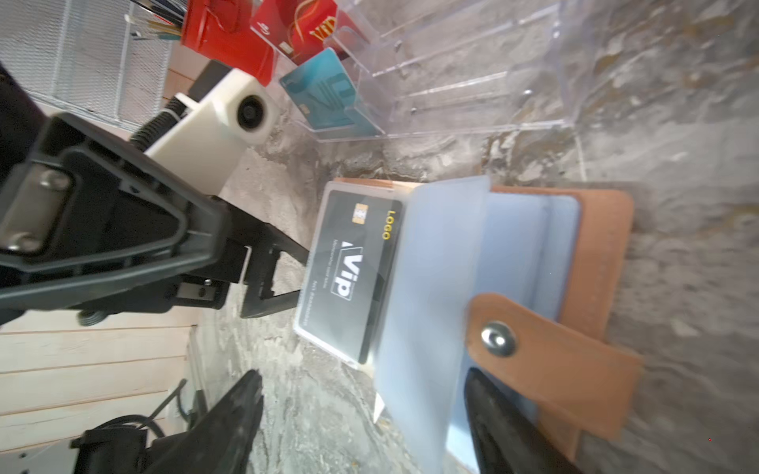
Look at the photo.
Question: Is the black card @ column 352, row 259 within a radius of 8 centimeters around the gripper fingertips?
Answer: Yes

